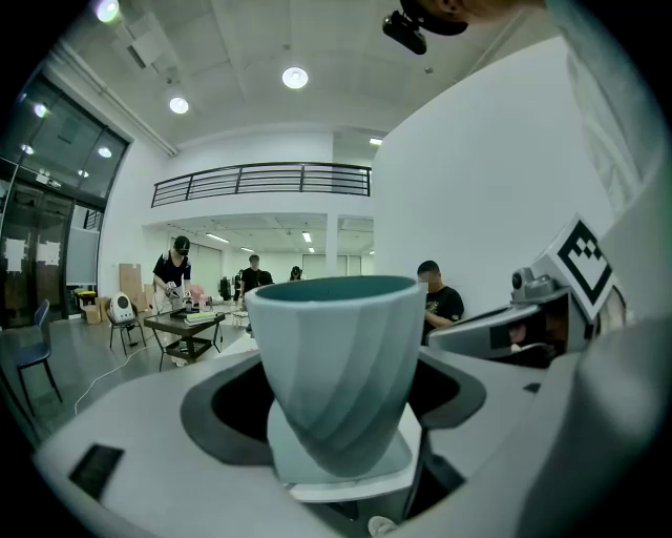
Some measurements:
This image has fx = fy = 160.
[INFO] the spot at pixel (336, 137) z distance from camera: 365 cm
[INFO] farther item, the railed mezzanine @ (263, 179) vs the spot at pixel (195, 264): The spot at pixel (195, 264)
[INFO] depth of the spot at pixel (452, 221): 113 cm
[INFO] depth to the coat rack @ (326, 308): Not found
